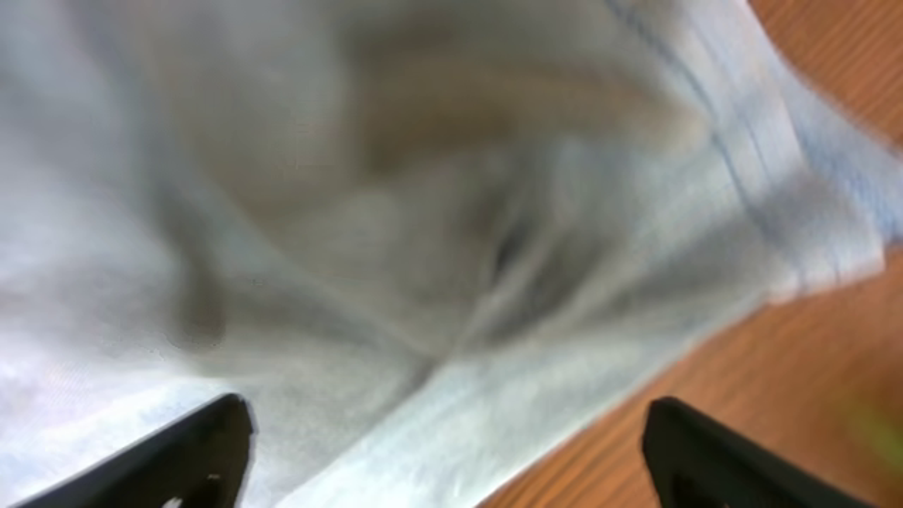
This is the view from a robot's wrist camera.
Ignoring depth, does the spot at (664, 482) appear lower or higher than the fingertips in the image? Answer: lower
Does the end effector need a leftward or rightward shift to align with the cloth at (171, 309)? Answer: left
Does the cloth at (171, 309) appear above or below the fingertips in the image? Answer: above
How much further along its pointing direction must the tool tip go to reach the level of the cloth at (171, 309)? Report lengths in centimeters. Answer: 3.7 centimeters
